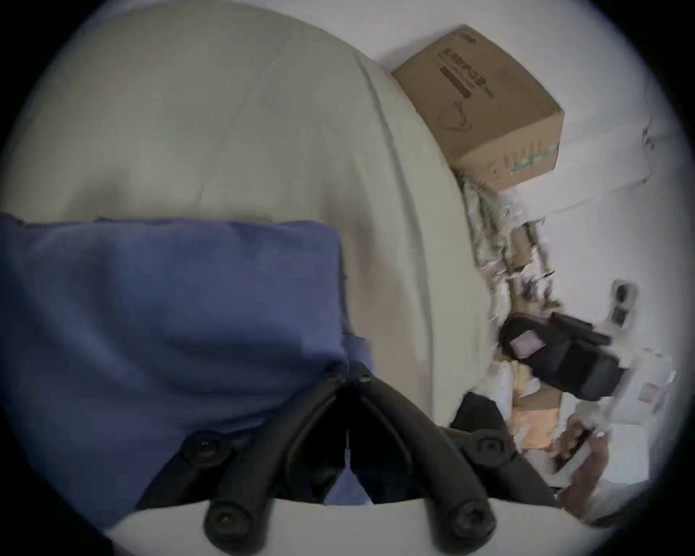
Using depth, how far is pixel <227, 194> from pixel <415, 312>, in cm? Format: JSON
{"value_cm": 18.4}
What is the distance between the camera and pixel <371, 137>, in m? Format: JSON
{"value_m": 0.226}
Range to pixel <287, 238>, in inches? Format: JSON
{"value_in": 4.2}
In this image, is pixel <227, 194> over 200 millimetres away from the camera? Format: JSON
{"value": false}
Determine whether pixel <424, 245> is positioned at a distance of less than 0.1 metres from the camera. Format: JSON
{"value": false}
